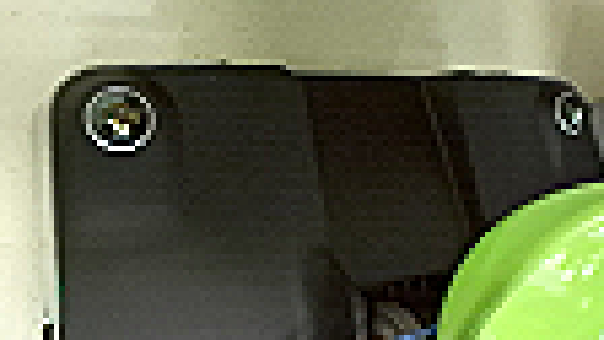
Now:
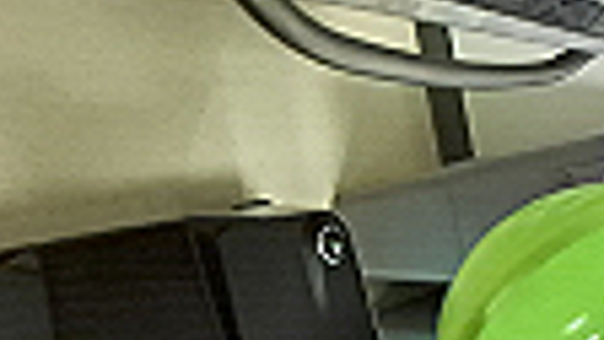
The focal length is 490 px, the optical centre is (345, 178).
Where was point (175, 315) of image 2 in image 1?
[410, 153]
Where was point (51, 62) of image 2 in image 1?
out of view
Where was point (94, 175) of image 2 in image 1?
[320, 58]
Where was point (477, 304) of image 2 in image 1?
moved
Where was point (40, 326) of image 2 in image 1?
[302, 120]
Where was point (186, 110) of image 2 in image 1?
[401, 7]
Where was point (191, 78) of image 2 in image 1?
out of view
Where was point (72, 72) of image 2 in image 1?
out of view
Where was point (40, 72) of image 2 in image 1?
out of view
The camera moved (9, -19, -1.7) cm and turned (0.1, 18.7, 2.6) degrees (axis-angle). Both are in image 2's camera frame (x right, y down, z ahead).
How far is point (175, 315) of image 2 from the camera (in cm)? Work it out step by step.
Same point in image 1: (410, 153)
Lens distortion: small
With the camera's turn undone = (410, 153) rotated by (-0.1, -18.7, -2.6) degrees = (247, 154)
Shift in y = 154 - 315 = -161 px
Pixels from centre = 154 - 178 = -24 px
Depth = (focal length * move down - pixels from centre * move ahead) / shift = (490 * (-19) - (-24) * (-1.7)) / (-161) = (-9310 - 40.8) / (-161) = -9350.8 / (-161) = 58.1 cm
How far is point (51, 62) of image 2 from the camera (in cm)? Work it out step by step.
Same point in image 1: out of view, so can't triangulate
Depth ~ 77.7 cm
